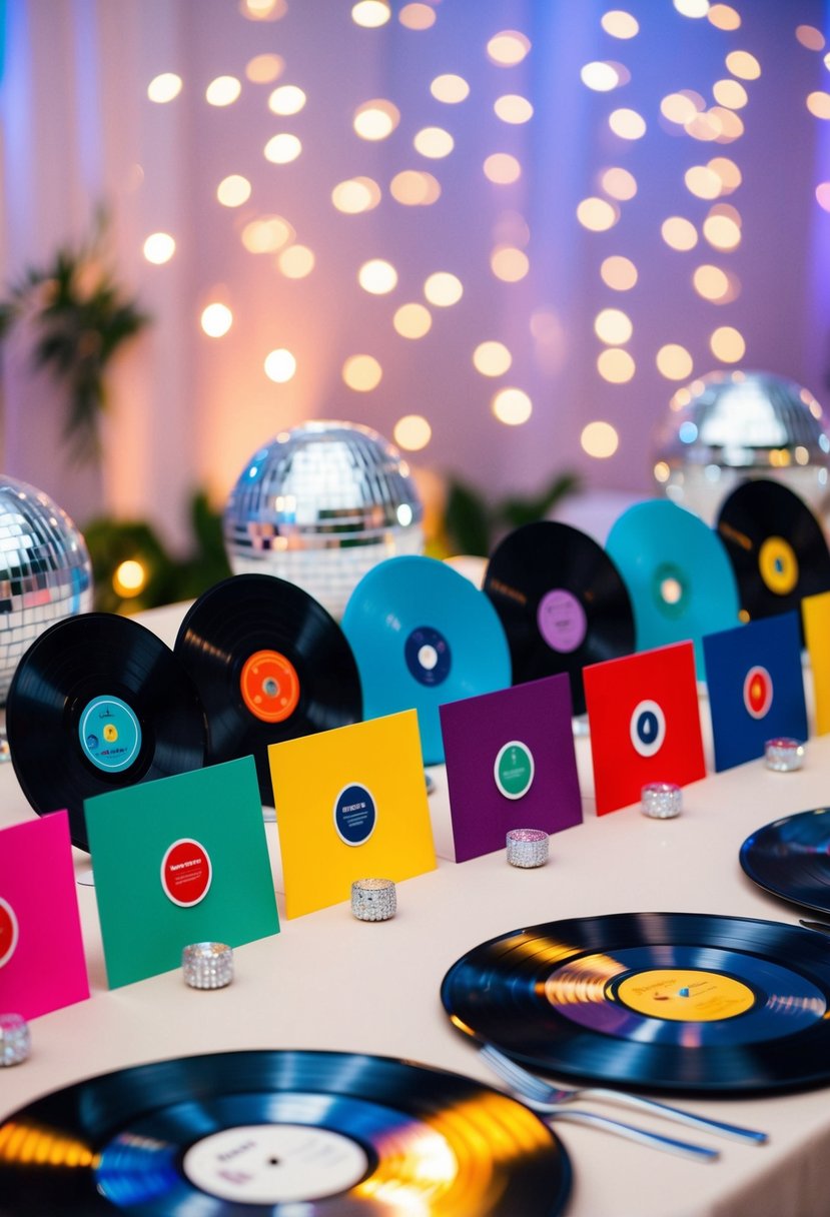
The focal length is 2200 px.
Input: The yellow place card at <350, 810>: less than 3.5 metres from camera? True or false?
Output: True.
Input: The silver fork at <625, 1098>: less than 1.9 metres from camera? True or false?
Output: True.
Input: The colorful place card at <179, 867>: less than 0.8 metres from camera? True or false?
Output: False.
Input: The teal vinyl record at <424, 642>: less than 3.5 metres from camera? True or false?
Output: True.
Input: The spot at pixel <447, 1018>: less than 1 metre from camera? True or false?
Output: False.
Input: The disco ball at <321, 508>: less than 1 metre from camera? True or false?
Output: False.
